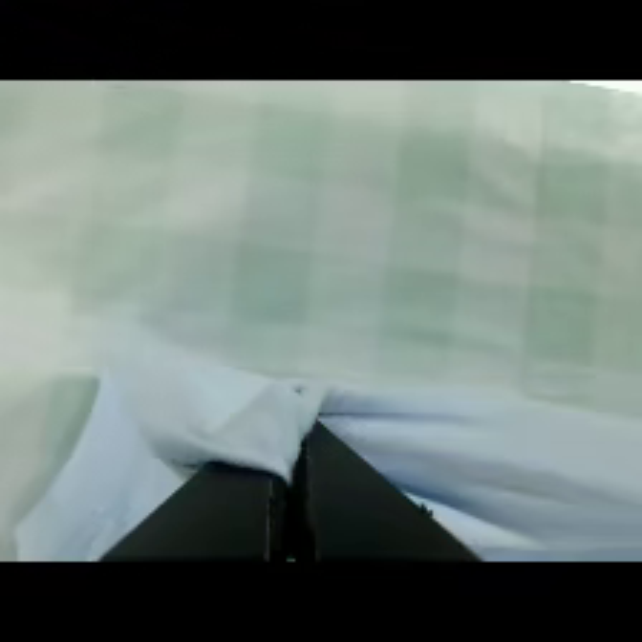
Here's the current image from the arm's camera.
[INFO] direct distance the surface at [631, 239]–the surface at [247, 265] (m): 0.209
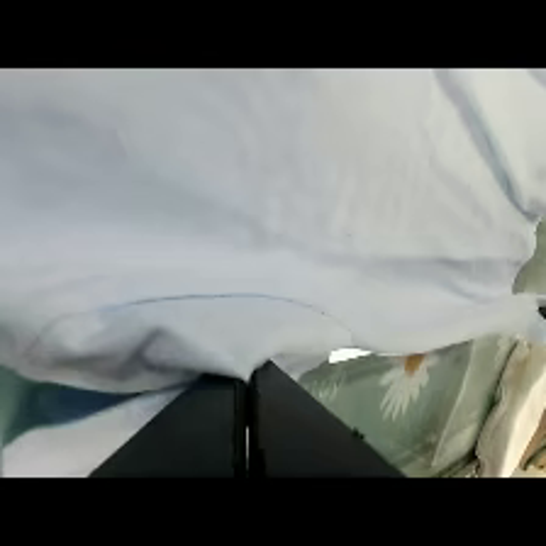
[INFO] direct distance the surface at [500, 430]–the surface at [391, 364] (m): 0.437
